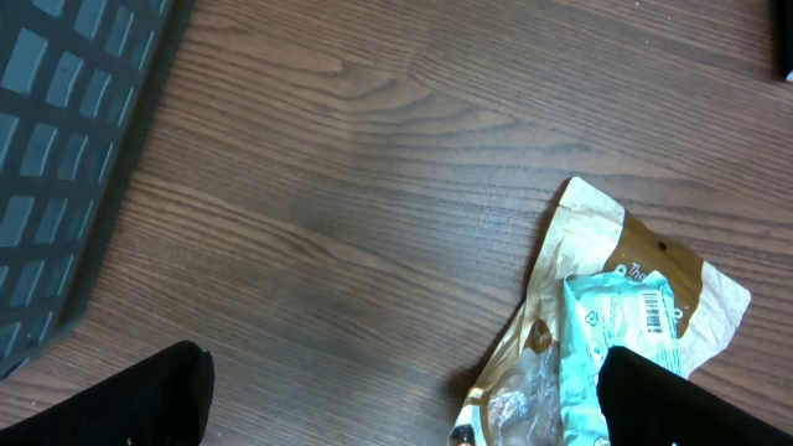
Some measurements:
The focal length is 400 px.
I need to line up with the teal packet at pixel (617, 311). How far sideways? -> right: 13.1 cm
How far ahead of the fingertips, in the direction they point, is the teal packet at pixel (617, 311)? -> 12.0 cm
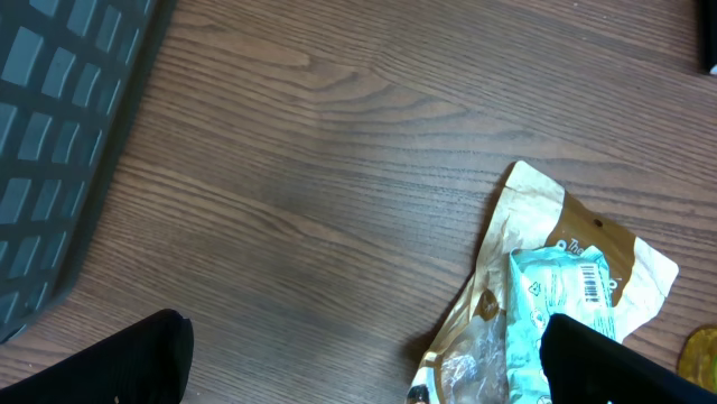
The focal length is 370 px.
I need to line up with the teal packet. How far sideways? -> right: 13.1 cm
How far ahead of the fingertips, in the direction they point, is the teal packet? -> 12.1 cm
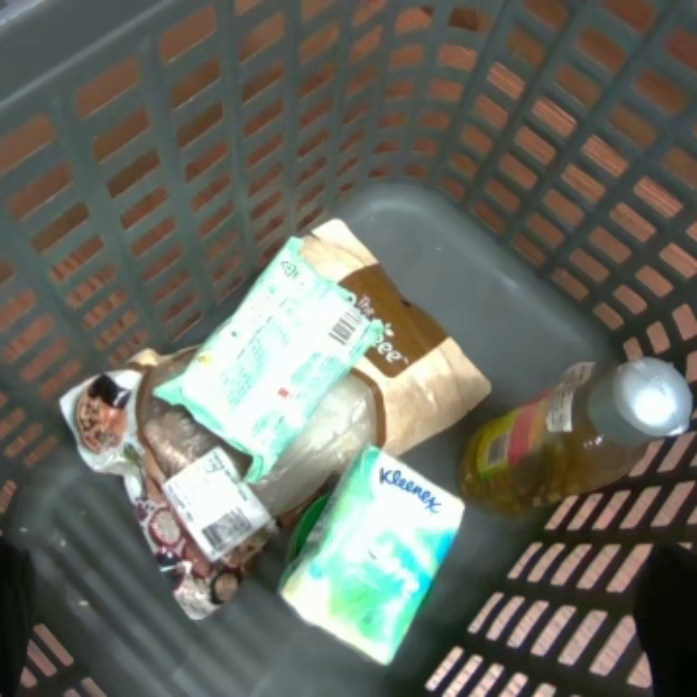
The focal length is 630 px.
I need to line up with the grey basket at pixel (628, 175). How far sideways? -> right: 16.3 cm
How far ahead of the fingertips, in the direction they point, is the white barcode label at pixel (215, 504)? -> 19.2 cm
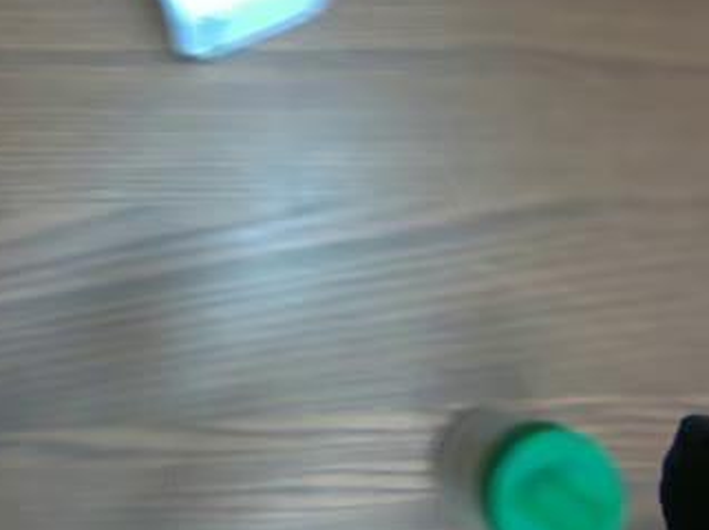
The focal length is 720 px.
I need to line up with the bottle. How far sideways? -> right: 10.6 cm
How far ahead of the fingertips, in the direction they point, is the bottle? -> 17.0 cm
